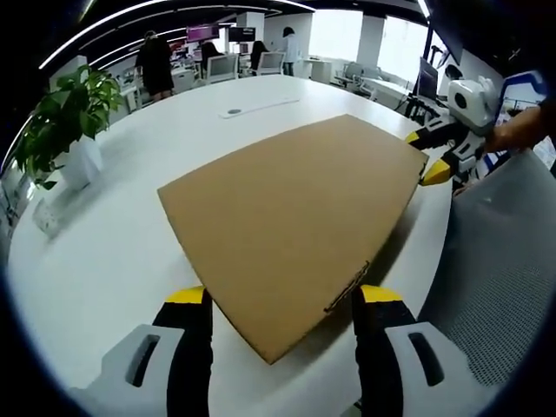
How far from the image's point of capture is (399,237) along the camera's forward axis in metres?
0.23

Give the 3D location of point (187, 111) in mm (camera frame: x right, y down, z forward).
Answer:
(-336, -332, 511)

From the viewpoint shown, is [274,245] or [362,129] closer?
[274,245]

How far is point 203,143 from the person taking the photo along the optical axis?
1.177 feet

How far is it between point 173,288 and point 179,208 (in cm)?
11.2

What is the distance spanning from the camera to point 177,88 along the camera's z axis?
2.09 m

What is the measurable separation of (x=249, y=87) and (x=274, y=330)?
0.92 m

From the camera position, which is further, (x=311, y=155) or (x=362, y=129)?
(x=362, y=129)

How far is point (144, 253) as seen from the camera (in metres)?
0.19

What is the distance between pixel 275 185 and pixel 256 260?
6.1cm

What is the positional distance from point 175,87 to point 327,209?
3213 millimetres

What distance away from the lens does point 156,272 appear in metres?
0.17

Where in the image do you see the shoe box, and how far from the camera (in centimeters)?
[291,226], 11.4 centimeters

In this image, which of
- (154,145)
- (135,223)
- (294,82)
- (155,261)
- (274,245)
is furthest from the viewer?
(294,82)

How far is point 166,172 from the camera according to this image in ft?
0.96

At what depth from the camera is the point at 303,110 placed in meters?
0.51

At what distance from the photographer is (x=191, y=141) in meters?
0.37

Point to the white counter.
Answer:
(113, 261)

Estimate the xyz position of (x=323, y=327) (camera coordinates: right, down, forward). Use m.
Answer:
(0.040, 0.121, 0.154)
